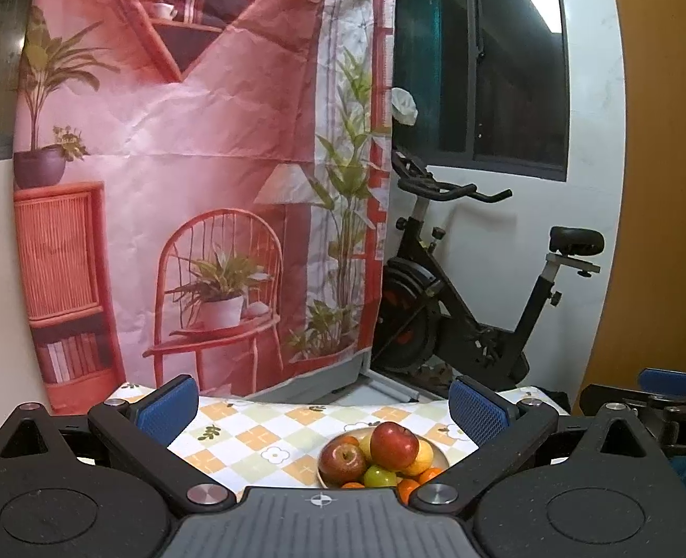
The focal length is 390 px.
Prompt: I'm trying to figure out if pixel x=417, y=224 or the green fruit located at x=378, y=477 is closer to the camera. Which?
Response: the green fruit located at x=378, y=477

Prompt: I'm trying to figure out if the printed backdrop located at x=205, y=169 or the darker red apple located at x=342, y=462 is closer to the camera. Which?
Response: the darker red apple

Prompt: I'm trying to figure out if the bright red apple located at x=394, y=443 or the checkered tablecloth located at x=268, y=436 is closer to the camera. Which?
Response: the bright red apple

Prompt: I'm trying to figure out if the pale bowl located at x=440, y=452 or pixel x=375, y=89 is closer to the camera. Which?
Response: the pale bowl located at x=440, y=452

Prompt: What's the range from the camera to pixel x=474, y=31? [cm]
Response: 155.6 centimeters

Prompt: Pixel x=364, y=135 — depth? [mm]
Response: 1330 millimeters

